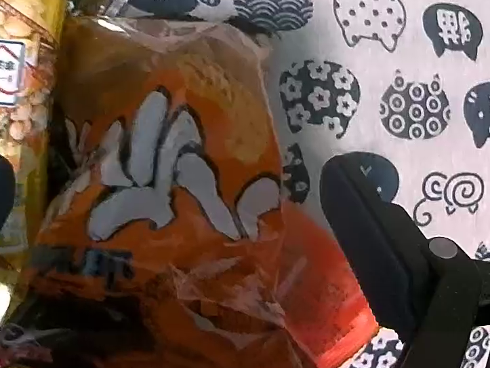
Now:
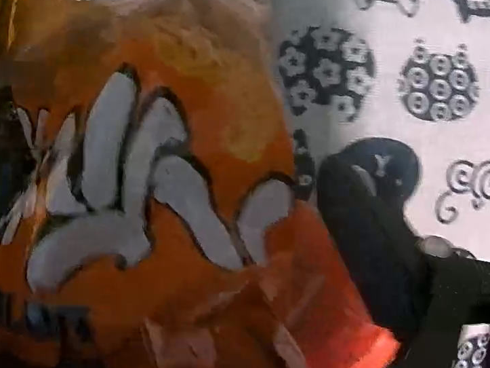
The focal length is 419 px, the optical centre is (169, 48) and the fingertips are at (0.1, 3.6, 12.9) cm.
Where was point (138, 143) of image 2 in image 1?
[167, 142]
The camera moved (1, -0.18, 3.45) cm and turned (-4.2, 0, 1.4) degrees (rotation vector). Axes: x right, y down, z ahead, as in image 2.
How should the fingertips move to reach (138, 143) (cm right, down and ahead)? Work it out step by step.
Same point in image 1: (167, 142)
Lens distortion: small
Corrected for the turn = (167, 142) rotated by (4.2, 0, -1.4) degrees = (169, 110)
Shift in y = 110 - 143 = -33 px
Pixels from centre = 110 - 48 = 62 px
Depth = (focal length · move down - pixels from centre · move ahead) / shift = (419 · (-0.18) - 62 · 3.45) / (-33) = (-75.42 - 213.9) / (-33) = -289.32 / (-33) = 8.8 cm
Right of the camera = (x - centre x) · depth / focal length = (138 - 169) · 8.8 / 419 = -0.7 cm
Down from the camera = (y - centre y) · depth / focal length = (143 - 48) · 8.8 / 419 = 2.0 cm
From the fingertips = (right, down, depth) - fingertips = (-0.7, 2.0, 8.8) - (0.1, 3.6, 12.9) = (-0.8, -1.6, -4.1) cm
Is that point where the fingertips would close? no
